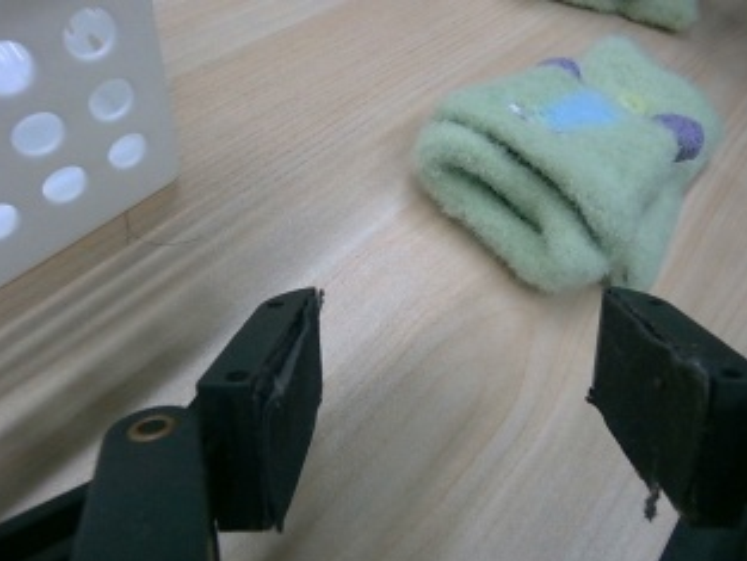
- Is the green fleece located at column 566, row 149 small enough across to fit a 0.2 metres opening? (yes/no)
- Yes
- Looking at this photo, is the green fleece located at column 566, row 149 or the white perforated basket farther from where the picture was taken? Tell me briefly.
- The green fleece is more distant.
